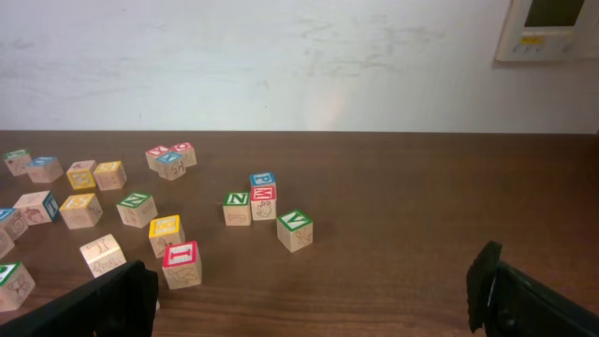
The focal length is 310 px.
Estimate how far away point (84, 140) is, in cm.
60.1
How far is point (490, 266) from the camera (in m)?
0.09
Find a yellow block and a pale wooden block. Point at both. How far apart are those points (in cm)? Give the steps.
Yellow block: pixel (165, 225), depth ~ 33.0 cm
Pale wooden block: pixel (182, 263), depth ~ 28.4 cm
Difference in the image plane ~ 4.5 cm
Depth difference = 33.0 - 28.4 = 4.6 cm
Straight-line distance = sqrt(difference in the image plane**2 + depth difference**2) = sqrt(4.5**2 + 4.6**2) = 6.4 cm
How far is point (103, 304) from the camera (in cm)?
7.1
